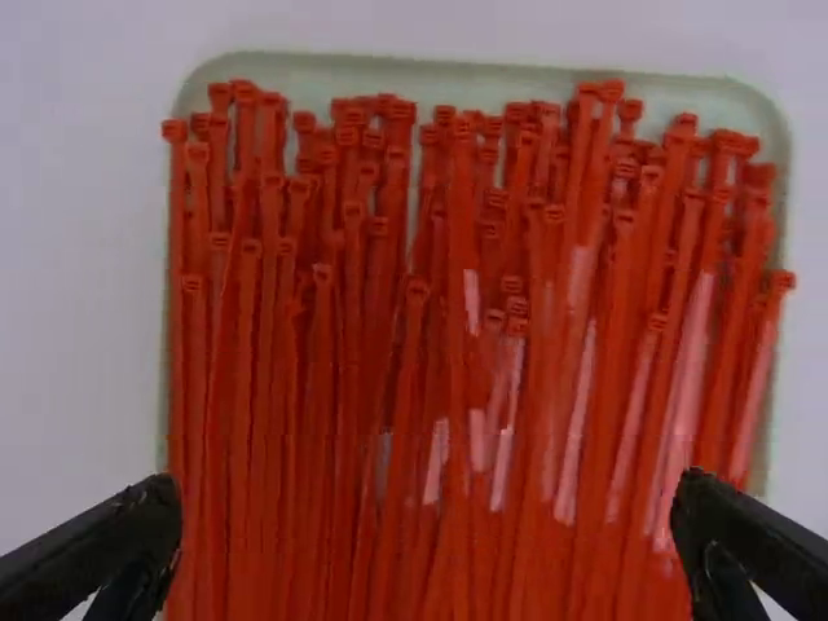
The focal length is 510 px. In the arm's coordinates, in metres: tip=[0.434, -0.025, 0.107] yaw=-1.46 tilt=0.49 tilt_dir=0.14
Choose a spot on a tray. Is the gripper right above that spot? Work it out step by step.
Tray: at (453, 71)
Going straight down, the gripper lands at: (432, 406)
Offset right in the picture ≈ 0.010 m
Offset up in the picture ≈ 0.144 m
Picture right, in the arm's axes = (cos(yaw), sin(yaw)) = (cos(-1.46), sin(-1.46)) = (0.111, -0.994)
Picture up, in the arm's axes = (-sin(yaw), cos(yaw)) = (0.994, 0.111)
Move = offset right × picture right + offset up × picture up = 0.010 × (0.111, -0.994) + 0.144 × (0.994, 0.111) = (0.144, 0.006) m
Target = tip + move = (0.434, -0.025) + (0.144, 0.006) = (0.578, -0.019) m
Length of the move = √(0.144² + 0.006²) = 0.144 m
Lined up (within 0.02 m)? 0.144 ≥ 0.02, so no
